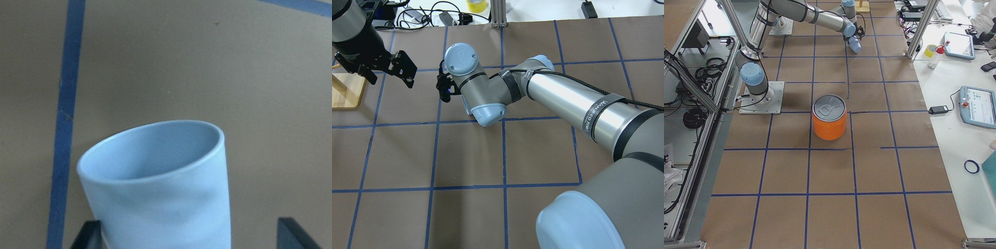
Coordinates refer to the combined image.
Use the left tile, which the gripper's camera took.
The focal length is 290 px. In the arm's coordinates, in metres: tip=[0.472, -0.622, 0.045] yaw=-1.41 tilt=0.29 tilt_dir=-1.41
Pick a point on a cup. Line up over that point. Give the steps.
Cup: pixel (164, 201)
Where the gripper would land: (187, 225)
Offset right in the image ~ -0.018 m
Offset up in the image ~ 0.024 m
Image right, in the arm's axes = (cos(yaw), sin(yaw)) = (cos(-1.41), sin(-1.41)) = (0.160, -0.987)
Image up, in the arm's axes = (-sin(yaw), cos(yaw)) = (0.987, 0.160)
Move = offset right * image right + offset up * image up = -0.018 * (0.160, -0.987) + 0.024 * (0.987, 0.160) = (0.021, 0.022) m
Target = tip + move = (0.472, -0.622) + (0.021, 0.022) = (0.493, -0.600) m
Distance to move = sqrt(0.021**2 + 0.022**2) = 0.030 m
Lined up already (within 0.02 m)? 0.030 >= 0.02, so no
